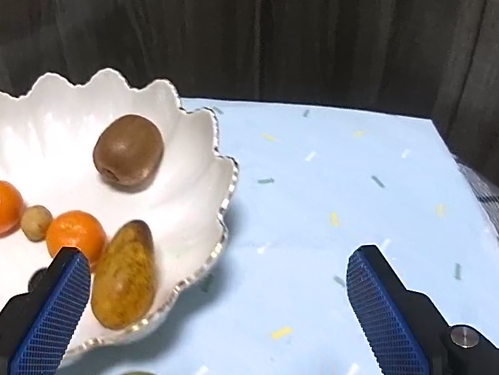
**Question:** Locate a blue cloth with one point.
**Answer:** (348,188)

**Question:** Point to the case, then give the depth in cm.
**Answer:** This photo doesn't show any case.

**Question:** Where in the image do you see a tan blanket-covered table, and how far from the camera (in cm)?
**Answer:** I don't see any tan blanket-covered table in this image.

**Question:** At which pixel can you see a kiwi, and how far away, in cm?
**Answer:** (128,152), 33.1 cm

**Question:** Is there a brown mango in this image?
**Answer:** Yep.

